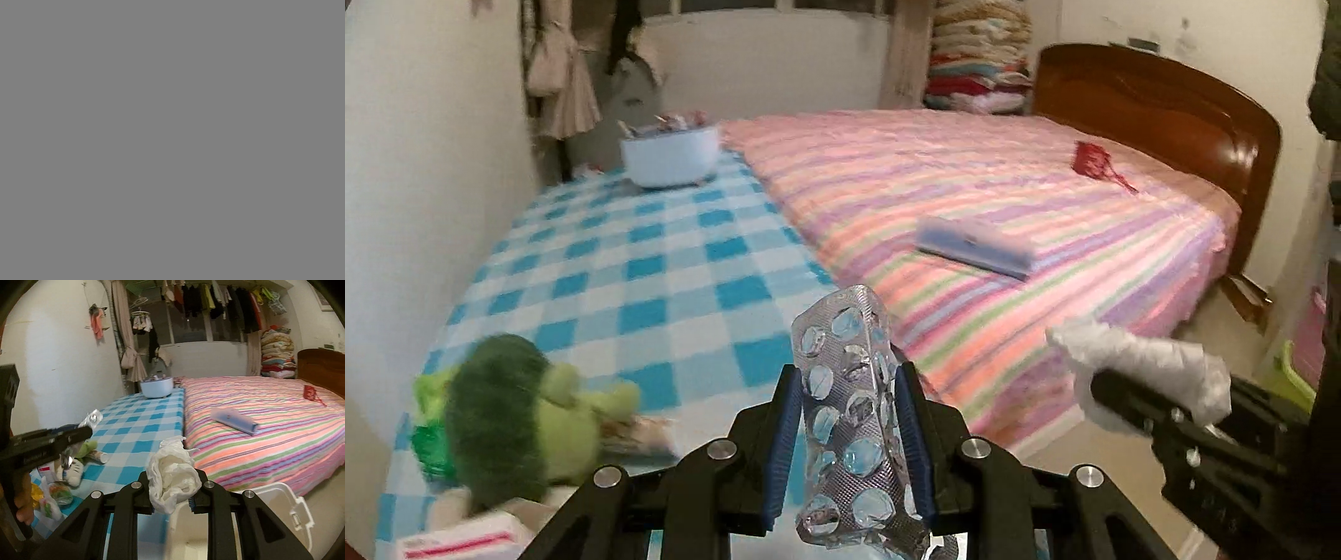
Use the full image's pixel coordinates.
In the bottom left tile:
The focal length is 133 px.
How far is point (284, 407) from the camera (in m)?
0.442
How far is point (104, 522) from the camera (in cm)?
5.3
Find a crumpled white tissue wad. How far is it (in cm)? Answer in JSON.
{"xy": [174, 473], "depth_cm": 7.4}
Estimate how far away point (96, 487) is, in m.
0.230
